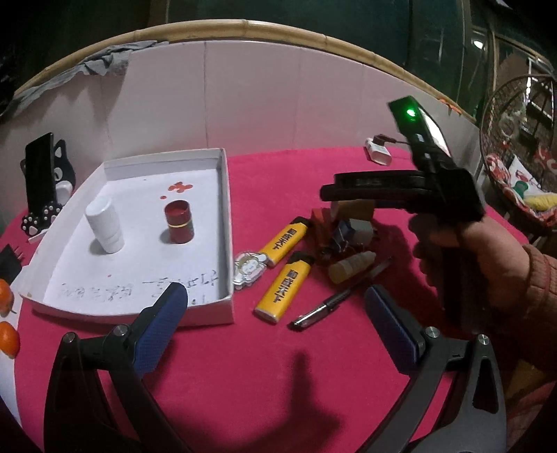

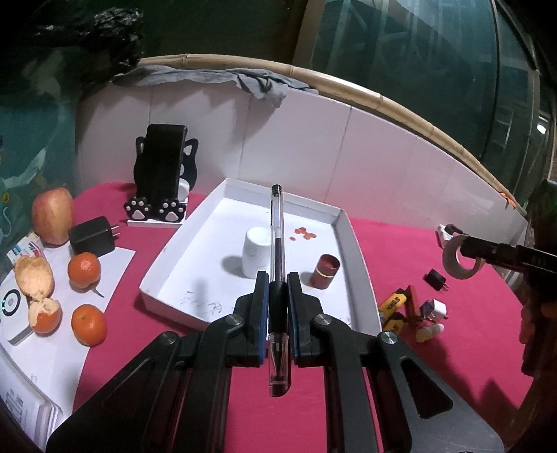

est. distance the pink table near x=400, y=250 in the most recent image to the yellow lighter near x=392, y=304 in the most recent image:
0.202 meters
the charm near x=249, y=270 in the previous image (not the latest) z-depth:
0.194 meters
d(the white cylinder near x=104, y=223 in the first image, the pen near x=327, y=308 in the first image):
0.237 meters
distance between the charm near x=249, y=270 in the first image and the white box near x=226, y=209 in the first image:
0.076 meters
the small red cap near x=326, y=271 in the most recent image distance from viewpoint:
0.261 meters
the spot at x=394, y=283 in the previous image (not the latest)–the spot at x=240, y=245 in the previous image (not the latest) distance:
0.177 meters
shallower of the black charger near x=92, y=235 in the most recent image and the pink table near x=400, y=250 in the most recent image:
The black charger
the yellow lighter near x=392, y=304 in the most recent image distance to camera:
0.263 meters
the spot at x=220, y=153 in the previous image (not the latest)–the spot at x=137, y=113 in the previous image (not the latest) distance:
0.181 meters
